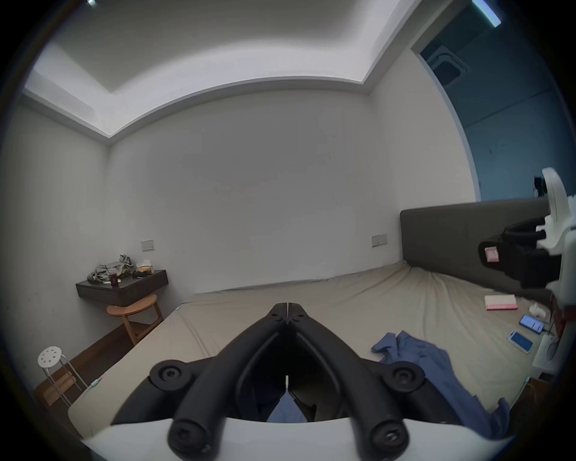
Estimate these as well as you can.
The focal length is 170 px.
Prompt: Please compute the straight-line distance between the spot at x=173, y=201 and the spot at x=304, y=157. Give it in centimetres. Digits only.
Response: 123

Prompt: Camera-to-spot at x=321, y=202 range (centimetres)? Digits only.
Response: 139

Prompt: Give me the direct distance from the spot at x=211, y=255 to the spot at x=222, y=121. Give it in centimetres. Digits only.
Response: 124

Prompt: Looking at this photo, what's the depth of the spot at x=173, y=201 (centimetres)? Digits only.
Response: 130

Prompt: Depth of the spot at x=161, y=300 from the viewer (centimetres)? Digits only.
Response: 132

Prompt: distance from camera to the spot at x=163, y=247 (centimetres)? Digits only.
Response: 131

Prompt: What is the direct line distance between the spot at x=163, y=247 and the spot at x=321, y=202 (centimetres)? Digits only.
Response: 149

